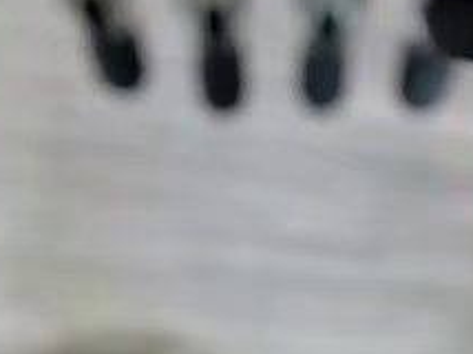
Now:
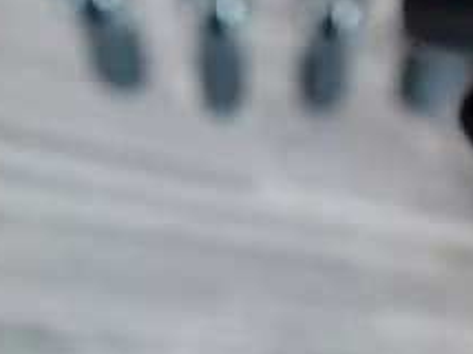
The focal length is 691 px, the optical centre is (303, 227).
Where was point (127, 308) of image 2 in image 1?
[272, 188]
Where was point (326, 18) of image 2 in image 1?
on the gripper
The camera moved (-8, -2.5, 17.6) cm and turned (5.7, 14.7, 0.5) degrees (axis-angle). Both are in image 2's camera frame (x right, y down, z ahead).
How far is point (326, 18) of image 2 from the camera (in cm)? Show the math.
Match in image 1: it moves with the camera, so can't triangulate
Estimated depth: about 14.1 cm
